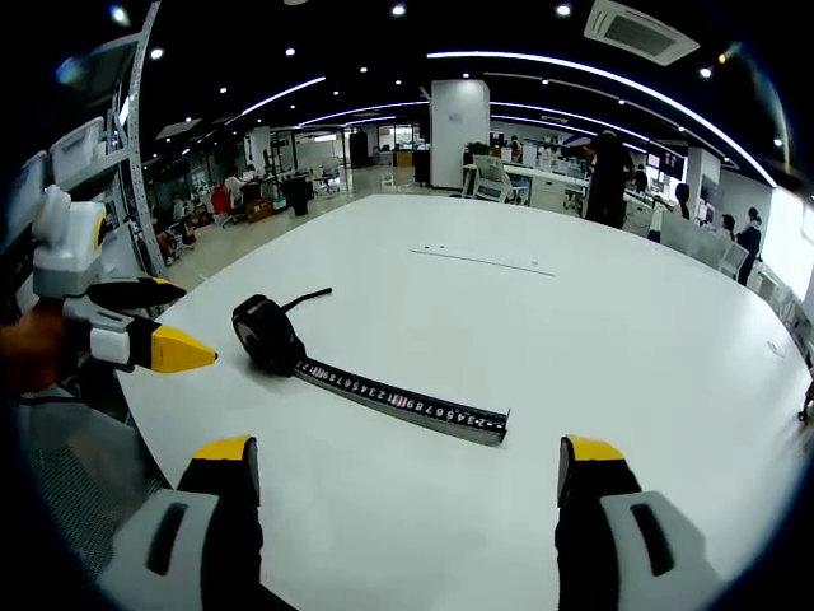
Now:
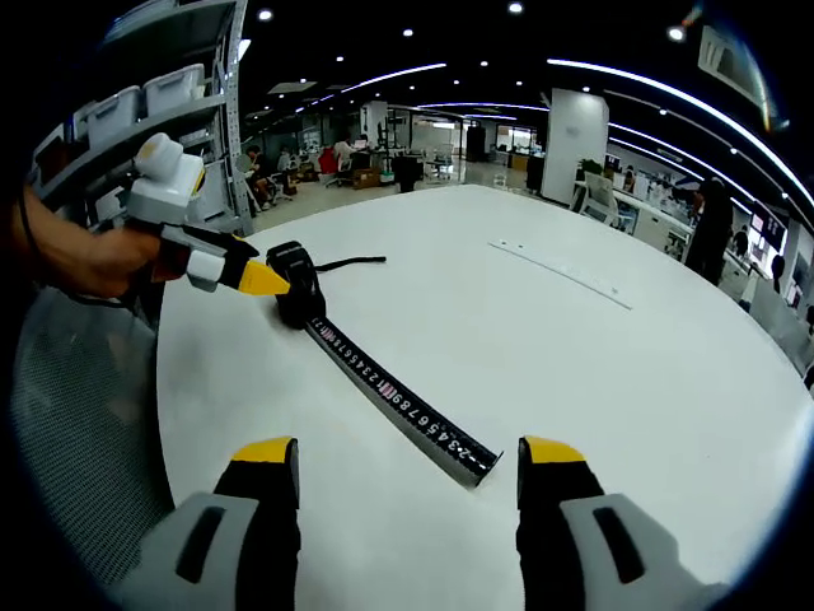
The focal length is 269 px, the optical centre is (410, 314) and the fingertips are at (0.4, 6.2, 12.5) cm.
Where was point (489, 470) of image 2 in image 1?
[505, 427]
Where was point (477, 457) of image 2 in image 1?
[492, 421]
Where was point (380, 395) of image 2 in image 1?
[395, 406]
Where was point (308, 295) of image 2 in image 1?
[287, 344]
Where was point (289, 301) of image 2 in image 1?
[272, 353]
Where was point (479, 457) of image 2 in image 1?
[494, 420]
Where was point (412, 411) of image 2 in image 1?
[428, 409]
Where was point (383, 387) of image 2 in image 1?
[394, 400]
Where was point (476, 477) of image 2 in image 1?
[499, 436]
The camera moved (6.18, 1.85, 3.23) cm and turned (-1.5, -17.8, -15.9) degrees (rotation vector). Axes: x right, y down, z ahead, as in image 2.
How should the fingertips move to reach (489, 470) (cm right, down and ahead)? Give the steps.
Match in image 1: (505, 427)
Lens distortion: large, but it has little effect on this depth
Without the rotation = (505, 427) rotated by (1.5, 17.8, 15.9) degrees = (569, 473)
Parallax in x = 569 - 489 = 80 px
Pixels from centre = 569 - 410 = 159 px
Depth = (focal length * move right - pixels from centre * move ahead) / parallax = (269 * 6.18 - 159 * 3.23) / 80 = (1662.42 - 513.57) / 80 = 1148.85 / 80 = 14.4 cm
Right of the camera ≈ 4.9 cm
Down from the camera ≈ 9.8 cm
Offset = (right, down, depth) - fingertips = (4.9, 9.8, 14.4) - (0.4, 6.2, 12.5) = (4.5, 3.6, 1.9) cm
Between the fingers? no
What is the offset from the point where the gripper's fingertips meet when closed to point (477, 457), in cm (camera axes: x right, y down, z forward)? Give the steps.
Match in image 1: (492, 421)
Lens distortion: large, but it has little effect on this depth
Without the rotation = (492, 421) rotated by (1.5, 17.8, 15.9) degrees = (555, 460)
Parallax in x = 555 - 477 = 78 px
Pixels from centre = 555 - 410 = 145 px
Depth = (focal length * move right - pixels from centre * move ahead) / parallax = (269 * 6.18 - 145 * 3.23) / 78 = (1662.42 - 468.35) / 78 = 1194.07 / 78 = 15.3 cm
Right of the camera ≈ 4.3 cm
Down from the camera ≈ 9.3 cm
Offset = (right, down, depth) - fingertips = (4.3, 9.3, 15.3) - (0.4, 6.2, 12.5) = (3.9, 3.1, 2.8) cm
Between the fingers? no
